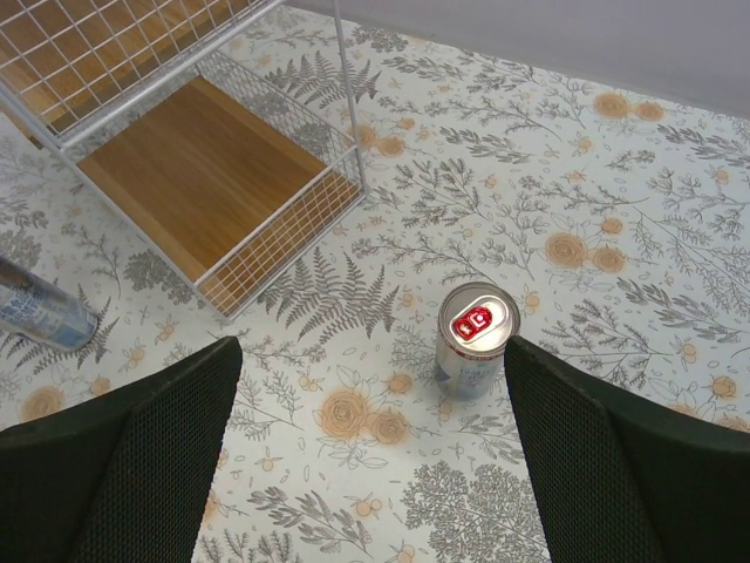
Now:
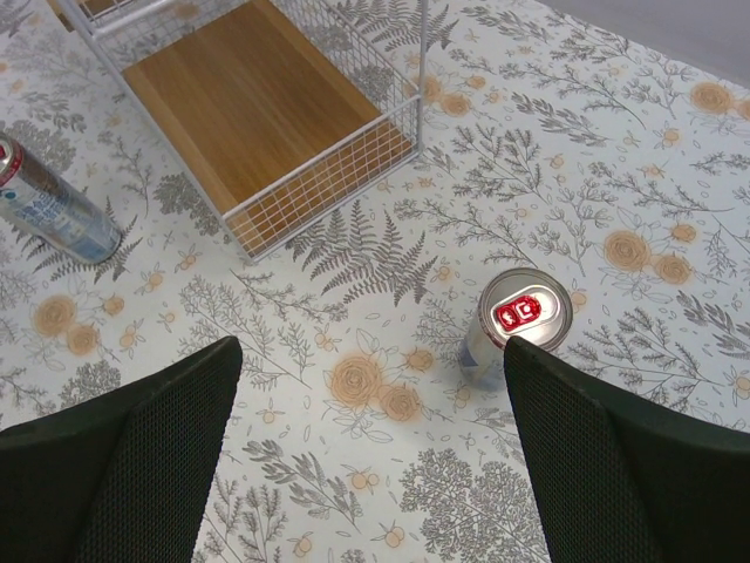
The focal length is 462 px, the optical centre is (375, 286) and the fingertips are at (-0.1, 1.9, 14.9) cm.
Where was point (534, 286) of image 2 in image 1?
[483, 297]
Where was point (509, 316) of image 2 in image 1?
[465, 327]
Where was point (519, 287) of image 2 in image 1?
[470, 300]
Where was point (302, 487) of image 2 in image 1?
[311, 525]
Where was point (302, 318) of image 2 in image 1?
[284, 365]
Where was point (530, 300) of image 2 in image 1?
[481, 310]
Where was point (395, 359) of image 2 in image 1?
[377, 387]
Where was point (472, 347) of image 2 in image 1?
[442, 362]
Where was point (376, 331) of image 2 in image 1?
[355, 364]
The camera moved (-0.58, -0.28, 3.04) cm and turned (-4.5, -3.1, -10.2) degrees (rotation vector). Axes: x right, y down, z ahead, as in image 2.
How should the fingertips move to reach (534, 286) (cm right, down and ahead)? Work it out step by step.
Same point in image 1: (483, 297)
Lens distortion: small
With the camera's turn undone = (483, 297) rotated by (4.5, 3.1, 10.2) degrees = (509, 282)
Disparity in x = 509 − 534 = -25 px
Pixels from centre = 509 − 375 = 134 px
Depth = (focal length × move right − pixels from centre × move ahead) / disparity = (462 × (-0.58) − 134 × 3.04) / (-25) = (-267.96 − 407.36) / (-25) = -675.32 / (-25) = 27.0 cm
Right of the camera = (x − centre x) × depth / focal length = (534 − 375) × 27.0 / 462 = 9.3 cm
Down from the camera = (y − centre y) × depth / focal length = (286 − 286) × 27.0 / 462 = 0.0 cm
Offset = (right, down, depth) − fingertips = (9.3, 0.0, 27.0) − (-0.1, 1.9, 14.9) = (9.4, -1.9, 12.1) cm
Between the fingers? no
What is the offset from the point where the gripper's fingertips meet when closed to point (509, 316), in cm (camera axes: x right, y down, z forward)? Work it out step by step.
Same point in image 1: (465, 327)
Lens distortion: small
With the camera's turn undone = (465, 327) rotated by (4.5, 3.1, 10.2) degrees = (485, 309)
Disparity in x = 485 − 509 = -24 px
Pixels from centre = 485 − 375 = 110 px
Depth = (focal length × move right − pixels from centre × move ahead) / disparity = (462 × (-0.58) − 110 × 3.04) / (-24) = (-267.96 − 334.4) / (-24) = -602.36 / (-24) = 25.1 cm
Right of the camera = (x − centre x) × depth / focal length = (509 − 375) × 25.1 / 462 = 7.3 cm
Down from the camera = (y − centre y) × depth / focal length = (316 − 286) × 25.1 / 462 = 1.6 cm
Offset = (right, down, depth) − fingertips = (7.3, 1.6, 25.1) − (-0.1, 1.9, 14.9) = (7.4, -0.3, 10.2) cm
Between the fingers? no
